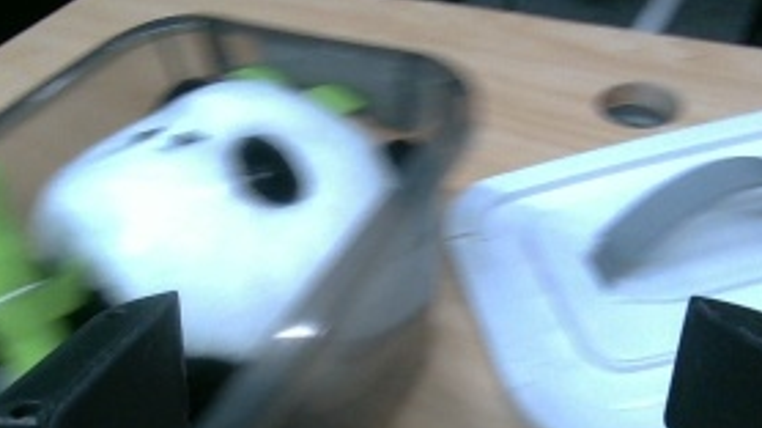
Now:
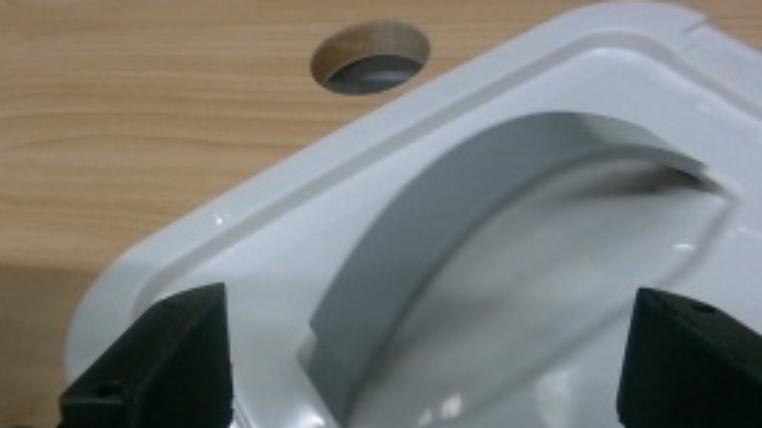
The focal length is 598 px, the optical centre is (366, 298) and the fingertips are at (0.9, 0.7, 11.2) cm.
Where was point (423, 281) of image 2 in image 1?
[654, 236]
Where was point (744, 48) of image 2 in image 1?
out of view
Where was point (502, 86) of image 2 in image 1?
[728, 142]
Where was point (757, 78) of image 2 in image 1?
out of view
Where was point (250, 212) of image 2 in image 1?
[554, 178]
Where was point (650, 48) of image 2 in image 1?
out of view
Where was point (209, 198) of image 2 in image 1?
[527, 165]
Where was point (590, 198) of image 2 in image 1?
out of view
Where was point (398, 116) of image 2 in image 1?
[655, 145]
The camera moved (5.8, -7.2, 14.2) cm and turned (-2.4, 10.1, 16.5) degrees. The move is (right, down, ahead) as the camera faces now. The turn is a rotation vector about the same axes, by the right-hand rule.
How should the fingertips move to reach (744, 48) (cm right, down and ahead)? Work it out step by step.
In image 1: out of view, so can't triangulate
Depth ≈ 19.9 cm
Right of the camera = (x − centre x) × depth ÷ focal length = (744 − 366) × 19.9 ÷ 598 = 12.6 cm
Down from the camera = (y − centre y) × depth ÷ focal length = (48 − 298) × 19.9 ÷ 598 = -8.3 cm
Offset = (right, down, depth) − fingertips = (12.6, -8.3, 19.9) − (0.9, 0.7, 11.2) = (11.7, -9.0, 8.7) cm
Would the fingertips close on that exact spot? no
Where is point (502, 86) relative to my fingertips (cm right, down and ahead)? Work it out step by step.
In image 1: (728, 142)
Lens distortion: small
With the camera's turn undone = (728, 142) rotated by (2.4, -10.1, -16.5) degrees = (545, 52)
Shift in x = 545 − 502 = 43 px
Pixels from centre = 545 − 366 = 179 px
Depth = (focal length × move right − pixels from centre × move ahead) ÷ shift = (598 × 5.8 − 179 × 14.2) ÷ 43 = (3468.4 − 2541.8) ÷ 43 = 926.6 ÷ 43 = 21.5 cm
Right of the camera = (x − centre x) × depth ÷ focal length = (502 − 366) × 21.5 ÷ 598 = 4.9 cm
Down from the camera = (y − centre y) × depth ÷ focal length = (86 − 298) × 21.5 ÷ 598 = -7.6 cm
Offset = (right, down, depth) − fingertips = (4.9, -7.6, 21.5) − (0.9, 0.7, 11.2) = (4.0, -8.3, 10.3) cm
Would the fingertips close on that exact spot? no
